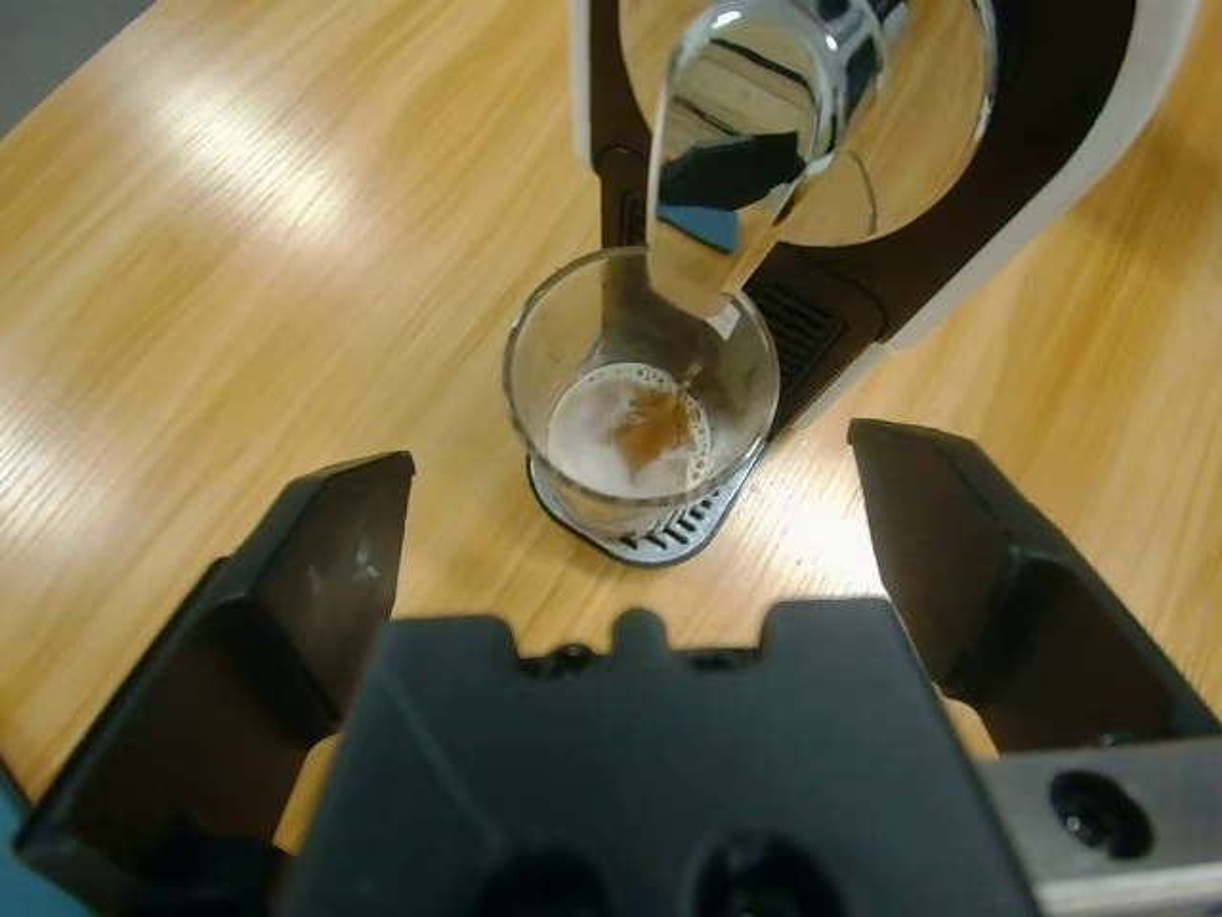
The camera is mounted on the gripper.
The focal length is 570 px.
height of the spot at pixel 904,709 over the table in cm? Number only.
19.1
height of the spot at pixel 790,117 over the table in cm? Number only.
17.5
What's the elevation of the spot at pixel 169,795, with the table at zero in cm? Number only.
17.1
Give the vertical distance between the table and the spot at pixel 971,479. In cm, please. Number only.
16.1
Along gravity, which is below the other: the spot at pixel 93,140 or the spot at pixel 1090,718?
spot at pixel 93,140
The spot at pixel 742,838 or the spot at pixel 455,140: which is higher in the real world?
spot at pixel 742,838
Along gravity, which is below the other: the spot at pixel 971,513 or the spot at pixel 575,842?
spot at pixel 971,513
